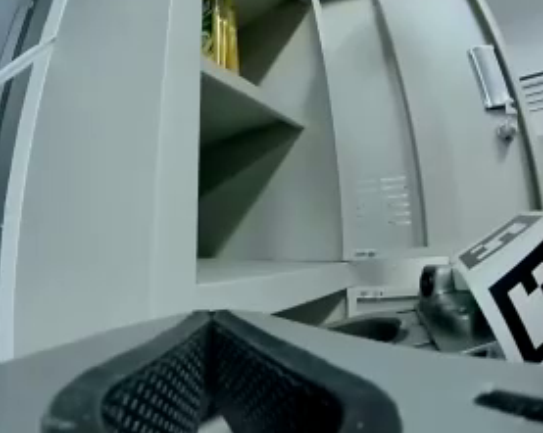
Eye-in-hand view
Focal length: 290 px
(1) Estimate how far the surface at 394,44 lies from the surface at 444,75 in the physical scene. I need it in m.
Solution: Around 0.080 m.
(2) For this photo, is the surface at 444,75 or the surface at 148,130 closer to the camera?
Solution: The surface at 148,130.
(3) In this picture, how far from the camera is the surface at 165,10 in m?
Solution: Its depth is about 0.163 m.
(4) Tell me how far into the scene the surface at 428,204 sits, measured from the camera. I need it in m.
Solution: Approximately 0.354 m.
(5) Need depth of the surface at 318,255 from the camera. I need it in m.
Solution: About 0.416 m from the camera.
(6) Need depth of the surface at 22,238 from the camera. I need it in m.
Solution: I'd say 0.364 m.
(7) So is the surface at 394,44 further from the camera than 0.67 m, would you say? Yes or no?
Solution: No.
